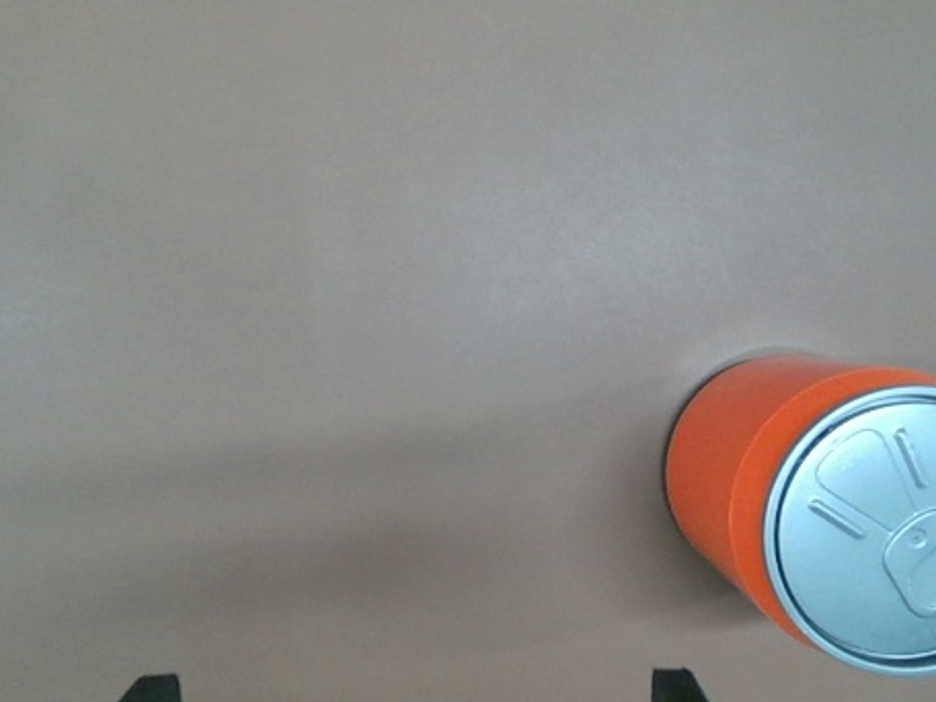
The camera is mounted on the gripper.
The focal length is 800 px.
### Figure out the distance from the fingertips to the orange can.
[A] 0.362 m
[B] 0.614 m
[C] 1.041 m
[A]

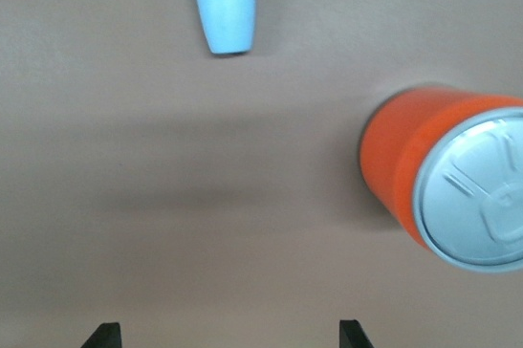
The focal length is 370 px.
### Figure out the distance from the fingertips to the orange can.
[A] 0.286 m
[B] 0.500 m
[A]

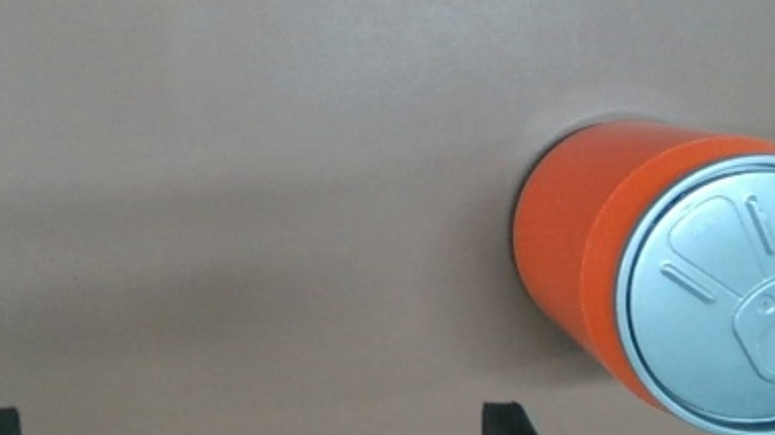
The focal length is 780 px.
### Figure out the distance from the fingertips to the orange can.
[A] 1.131 m
[B] 0.374 m
[C] 0.650 m
[D] 1.967 m
[B]

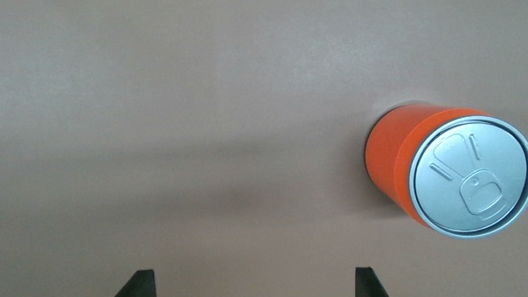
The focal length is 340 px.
### Figure out the distance from the fingertips to the orange can.
[A] 0.087 m
[B] 0.367 m
[C] 0.179 m
[B]

